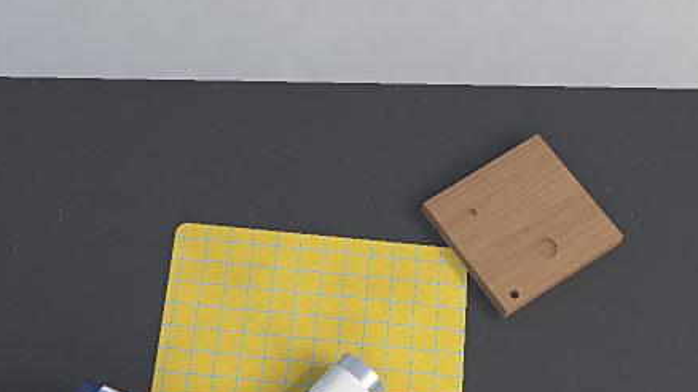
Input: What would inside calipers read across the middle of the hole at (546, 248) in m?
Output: 0.02 meters
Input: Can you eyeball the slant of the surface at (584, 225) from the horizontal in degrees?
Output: 0°
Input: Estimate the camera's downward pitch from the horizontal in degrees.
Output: 64°
